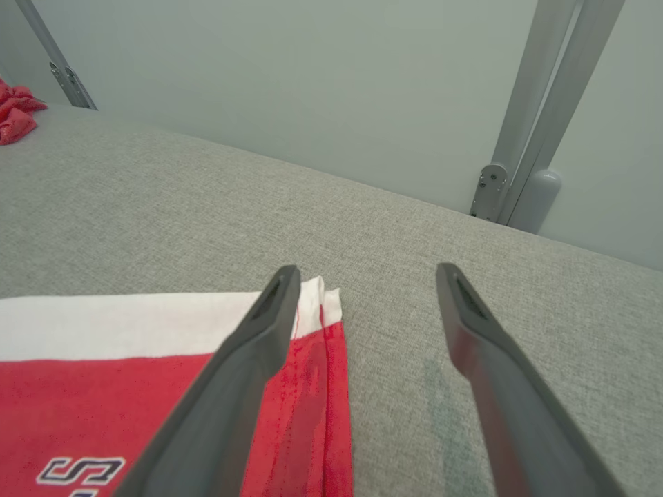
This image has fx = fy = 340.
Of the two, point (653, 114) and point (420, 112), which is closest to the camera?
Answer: point (653, 114)
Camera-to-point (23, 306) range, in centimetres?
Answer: 18.1
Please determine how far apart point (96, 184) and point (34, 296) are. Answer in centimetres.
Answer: 10.4
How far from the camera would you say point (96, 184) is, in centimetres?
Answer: 26.3
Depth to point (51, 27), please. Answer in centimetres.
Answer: 73.9
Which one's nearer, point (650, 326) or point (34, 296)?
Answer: point (650, 326)
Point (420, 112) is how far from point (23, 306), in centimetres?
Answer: 45.0
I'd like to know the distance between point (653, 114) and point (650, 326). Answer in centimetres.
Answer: 30.9
